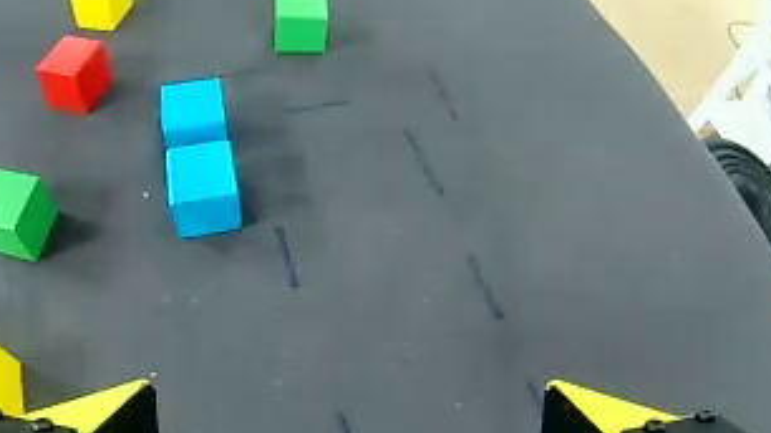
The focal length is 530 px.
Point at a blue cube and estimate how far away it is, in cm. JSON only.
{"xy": [205, 195], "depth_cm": 21.6}
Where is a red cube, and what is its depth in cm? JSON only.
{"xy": [76, 71], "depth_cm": 24.7}
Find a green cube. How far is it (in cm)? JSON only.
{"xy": [13, 207], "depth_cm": 19.8}
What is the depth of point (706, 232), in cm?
28.0
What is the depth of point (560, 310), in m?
0.240
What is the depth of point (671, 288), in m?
0.255
